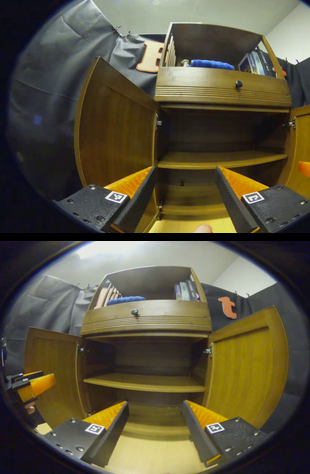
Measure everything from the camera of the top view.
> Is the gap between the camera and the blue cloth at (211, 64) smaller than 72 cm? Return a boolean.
True
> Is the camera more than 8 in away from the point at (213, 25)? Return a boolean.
True
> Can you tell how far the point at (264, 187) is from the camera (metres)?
0.055 m
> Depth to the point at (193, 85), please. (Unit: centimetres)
34.3 cm
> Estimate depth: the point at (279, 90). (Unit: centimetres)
25.4 cm
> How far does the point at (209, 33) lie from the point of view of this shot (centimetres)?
47.8 cm
